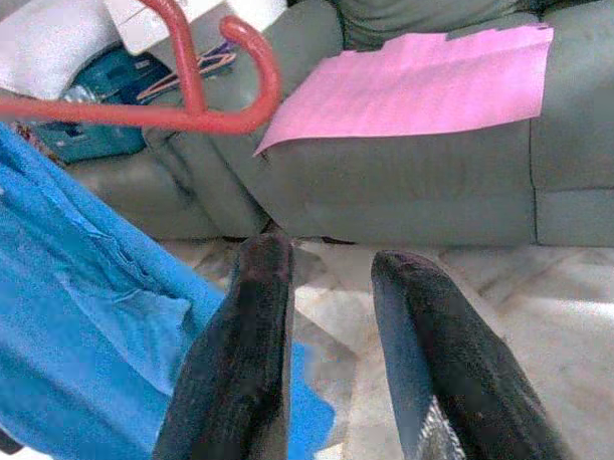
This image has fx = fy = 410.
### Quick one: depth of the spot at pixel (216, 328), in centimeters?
About 6.4 centimeters.

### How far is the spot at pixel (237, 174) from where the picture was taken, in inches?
About 43.8 inches.

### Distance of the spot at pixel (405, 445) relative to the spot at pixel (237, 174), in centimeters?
About 107.9 centimeters.

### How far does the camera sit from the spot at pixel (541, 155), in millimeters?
About 678 millimeters.

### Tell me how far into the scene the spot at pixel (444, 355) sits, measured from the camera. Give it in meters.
About 0.060 meters.

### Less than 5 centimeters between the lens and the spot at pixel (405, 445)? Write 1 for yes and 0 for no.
0

